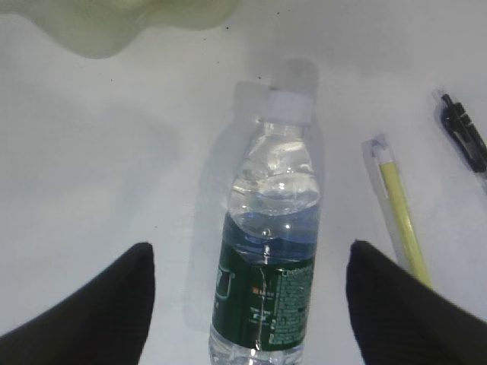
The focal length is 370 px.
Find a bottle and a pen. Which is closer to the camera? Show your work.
Bottle: at (264, 277), depth ≈ 21.1 cm
Pen: at (381, 148), depth ≈ 26.0 cm
Comparison: 21.1 < 26.0
Closer to the camera: bottle
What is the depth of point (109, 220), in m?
0.270
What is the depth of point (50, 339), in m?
0.069
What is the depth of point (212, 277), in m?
0.273
